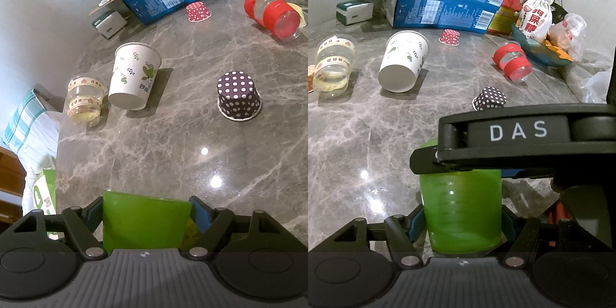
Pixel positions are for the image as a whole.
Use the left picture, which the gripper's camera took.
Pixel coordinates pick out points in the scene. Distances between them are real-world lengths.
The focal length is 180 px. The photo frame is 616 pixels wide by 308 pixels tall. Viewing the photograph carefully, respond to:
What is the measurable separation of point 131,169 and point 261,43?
244 mm

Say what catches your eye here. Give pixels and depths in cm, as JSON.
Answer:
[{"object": "polka-dot cup", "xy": [239, 98], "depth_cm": 13.7}, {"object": "checked pillow", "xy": [24, 118], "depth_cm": 65.2}, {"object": "pale wall", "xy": [19, 47], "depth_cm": 45.8}, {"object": "glossy grey marble table", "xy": [232, 147], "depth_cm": 15.5}]

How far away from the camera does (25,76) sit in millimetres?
577

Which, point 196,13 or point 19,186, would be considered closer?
point 196,13

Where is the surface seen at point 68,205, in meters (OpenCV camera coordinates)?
(-0.136, 0.081, 0.251)

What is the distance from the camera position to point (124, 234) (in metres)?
0.102

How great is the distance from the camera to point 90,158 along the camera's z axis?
26.1 centimetres

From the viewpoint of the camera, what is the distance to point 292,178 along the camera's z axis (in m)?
0.114

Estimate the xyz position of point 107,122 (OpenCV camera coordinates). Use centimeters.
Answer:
(-7.3, -5.0, 27.0)

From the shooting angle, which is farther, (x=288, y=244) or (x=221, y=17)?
(x=221, y=17)

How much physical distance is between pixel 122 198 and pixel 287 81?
0.656 feet

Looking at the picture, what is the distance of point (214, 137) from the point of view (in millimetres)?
168

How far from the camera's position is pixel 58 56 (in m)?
0.566

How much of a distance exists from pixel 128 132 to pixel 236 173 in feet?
0.486

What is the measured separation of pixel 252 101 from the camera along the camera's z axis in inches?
5.47

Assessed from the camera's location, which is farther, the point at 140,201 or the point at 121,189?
the point at 121,189

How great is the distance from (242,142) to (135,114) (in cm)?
14.9

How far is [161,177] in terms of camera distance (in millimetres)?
184
